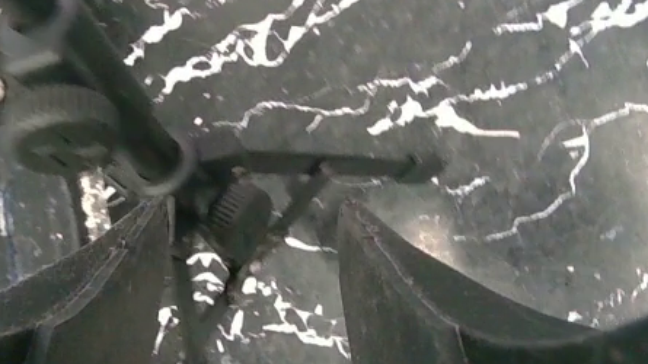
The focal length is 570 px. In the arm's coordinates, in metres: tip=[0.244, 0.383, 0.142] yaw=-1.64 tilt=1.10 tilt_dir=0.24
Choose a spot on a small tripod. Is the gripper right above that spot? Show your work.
Small tripod: pixel (50, 86)
Where the gripper would land: (398, 218)
Gap right in the picture ≈ -0.011 m
Gap up in the picture ≈ 0.022 m
Picture right, in the arm's axes = (cos(yaw), sin(yaw)) = (cos(-1.64), sin(-1.64)) = (-0.069, -0.998)
Picture up, in the arm's axes = (-sin(yaw), cos(yaw)) = (0.998, -0.069)
Move = gap right * picture right + gap up * picture up = -0.011 * (-0.069, -0.998) + 0.022 * (0.998, -0.069) = (0.023, 0.009) m
Target = tip + move = (0.244, 0.383) + (0.023, 0.009) = (0.267, 0.392) m
Distance to move = sqrt(0.023^2 + 0.009^2) = 0.025 m
Lined up (within 0.02 m)? 0.025 >= 0.02, so no
